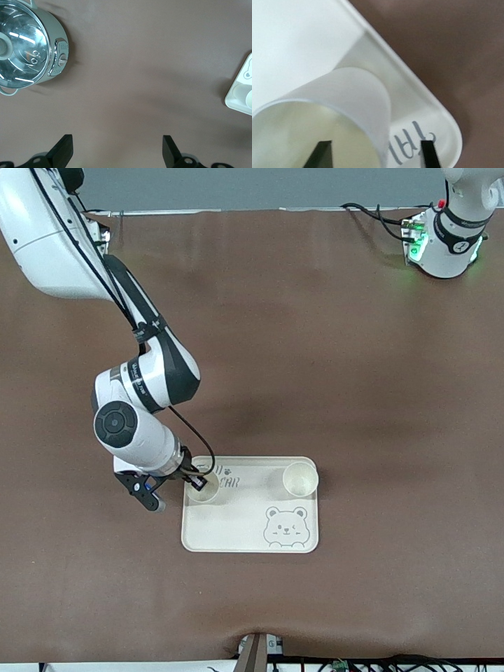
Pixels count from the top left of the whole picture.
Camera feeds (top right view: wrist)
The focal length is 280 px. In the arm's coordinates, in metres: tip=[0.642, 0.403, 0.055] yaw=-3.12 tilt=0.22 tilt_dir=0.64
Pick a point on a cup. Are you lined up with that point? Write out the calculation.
Cup: pixel (350, 97)
Where the gripper would land: (391, 113)
Gap right in the image: about -0.012 m
Gap up in the image: about 0.036 m
Image right, in the arm's axes = (cos(yaw), sin(yaw)) = (cos(-3.12), sin(-3.12)) = (-1.000, -0.022)
Image up, in the arm's axes = (-sin(yaw), cos(yaw)) = (0.022, -1.000)
Move = gap right * image right + gap up * image up = -0.012 * (-1.000, -0.022) + 0.036 * (0.022, -1.000) = (0.013, -0.036) m
Goal = tip + move = (0.642, 0.403) + (0.013, -0.036) = (0.655, 0.367) m
Distance to move = sqrt(0.013^2 + (-0.036)^2) = 0.038 m
Lined up (within 0.02 m)? 0.038 >= 0.02, so no
